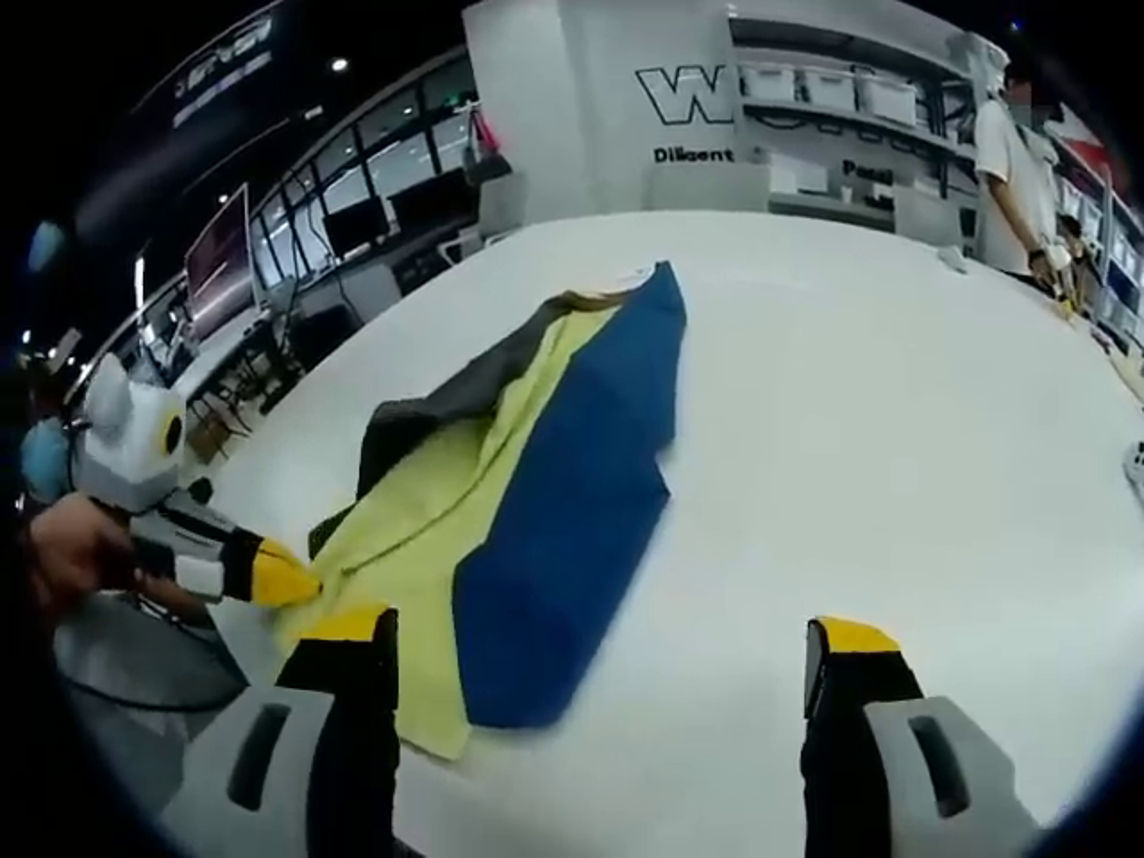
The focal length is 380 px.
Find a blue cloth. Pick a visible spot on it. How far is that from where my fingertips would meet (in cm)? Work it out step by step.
Where the fingertips would meet: at (623, 599), depth: about 12.8 cm
Blue cloth: at (538, 594), depth: about 15.2 cm
Forward = object depth - fingertip depth = 15.2 - 12.8 = 2.4 cm
Right of the fingertips: about -3.4 cm
Down from the fingertips: about 0.8 cm
Straight-line distance = sqrt(forward^2 + right^2 + down^2) = sqrt(2.4^2 + (-3.4)^2 + 0.8^2) = 4.2 cm
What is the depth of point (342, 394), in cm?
38.1
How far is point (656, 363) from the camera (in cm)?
27.5
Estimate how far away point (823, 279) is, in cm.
41.4
